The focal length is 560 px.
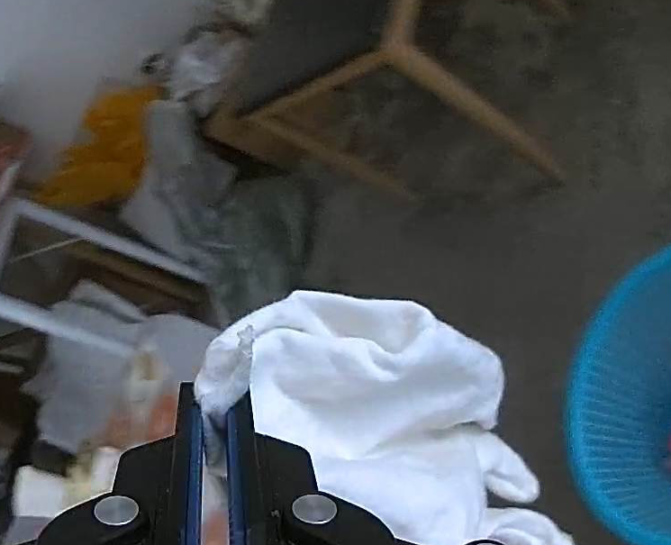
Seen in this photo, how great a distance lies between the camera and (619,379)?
0.467 metres

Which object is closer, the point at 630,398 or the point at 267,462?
the point at 267,462

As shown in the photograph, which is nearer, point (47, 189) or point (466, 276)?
point (466, 276)

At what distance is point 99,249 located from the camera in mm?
1662

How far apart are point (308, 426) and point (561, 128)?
825 millimetres

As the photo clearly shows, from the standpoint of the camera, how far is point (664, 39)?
0.678 metres

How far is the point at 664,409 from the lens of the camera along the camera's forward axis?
0.492 m

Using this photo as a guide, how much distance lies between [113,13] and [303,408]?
208.8 cm

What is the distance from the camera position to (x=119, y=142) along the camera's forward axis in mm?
1681

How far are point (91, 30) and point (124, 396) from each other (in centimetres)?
170.3

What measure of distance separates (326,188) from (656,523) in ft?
3.638

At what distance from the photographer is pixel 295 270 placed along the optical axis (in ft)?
4.251

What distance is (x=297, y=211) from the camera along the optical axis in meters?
1.334

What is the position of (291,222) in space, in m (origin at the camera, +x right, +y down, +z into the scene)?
(-0.104, -0.120, 1.318)

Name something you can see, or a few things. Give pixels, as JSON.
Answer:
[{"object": "blue plastic mesh basket", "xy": [612, 467]}]

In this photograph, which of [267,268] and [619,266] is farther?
[267,268]

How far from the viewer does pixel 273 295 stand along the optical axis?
1.264 meters

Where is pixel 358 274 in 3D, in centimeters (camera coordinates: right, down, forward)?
(4.8, 0.4, 113.8)
